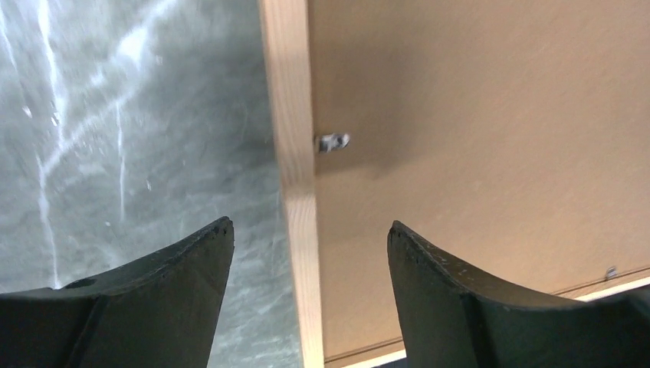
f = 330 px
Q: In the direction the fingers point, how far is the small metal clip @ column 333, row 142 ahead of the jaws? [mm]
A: 36 mm
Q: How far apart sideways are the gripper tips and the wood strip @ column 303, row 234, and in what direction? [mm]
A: left: 4 mm
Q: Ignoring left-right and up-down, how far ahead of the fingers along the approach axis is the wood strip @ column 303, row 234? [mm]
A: 7 mm
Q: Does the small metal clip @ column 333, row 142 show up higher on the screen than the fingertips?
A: yes
